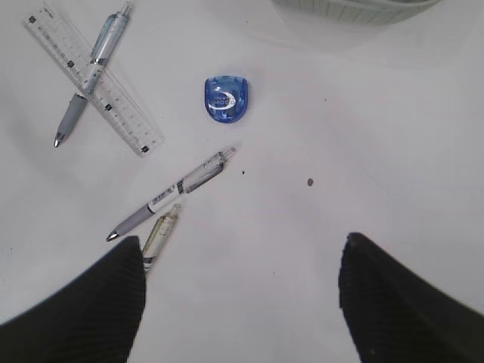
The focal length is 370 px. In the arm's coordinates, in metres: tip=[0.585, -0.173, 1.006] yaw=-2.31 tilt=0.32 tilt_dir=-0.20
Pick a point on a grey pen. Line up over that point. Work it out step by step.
Grey pen: at (212, 166)
Going straight down, the gripper lands at: (275, 159)
Error right in the picture: about -0.055 m
Error up in the picture: about -0.006 m
Picture right, in the arm's axes = (cos(yaw), sin(yaw)) = (cos(-2.31), sin(-2.31)) = (-0.674, -0.739)
Picture up, in the arm's axes = (-sin(yaw), cos(yaw)) = (0.739, -0.674)
Move = error right * picture right + error up * picture up = -0.055 * (-0.674, -0.739) + (-0.006) * (0.739, -0.674) = (0.033, 0.045) m
New position = tip + move = (0.585, -0.173) + (0.033, 0.045) = (0.618, -0.128) m
Distance to move = sqrt(0.033^2 + 0.045^2) = 0.056 m
Lined up before moving (within 0.02 m)? 0.056 >= 0.02, so no
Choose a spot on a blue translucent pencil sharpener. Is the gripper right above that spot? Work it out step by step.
Blue translucent pencil sharpener: at (225, 91)
Going straight down, the gripper lands at: (275, 159)
Error right in the picture: about -0.043 m
Error up in the picture: about 0.060 m
Picture right, in the arm's axes = (cos(yaw), sin(yaw)) = (cos(-2.31), sin(-2.31)) = (-0.674, -0.739)
Picture up, in the arm's axes = (-sin(yaw), cos(yaw)) = (0.739, -0.674)
Move = error right * picture right + error up * picture up = -0.043 * (-0.674, -0.739) + 0.060 * (0.739, -0.674) = (0.073, -0.009) m
New position = tip + move = (0.585, -0.173) + (0.073, -0.009) = (0.658, -0.182) m
Distance to move = sqrt(0.073^2 + (-0.009)^2) = 0.074 m
Lined up (within 0.02 m)? 0.074 >= 0.02, so no
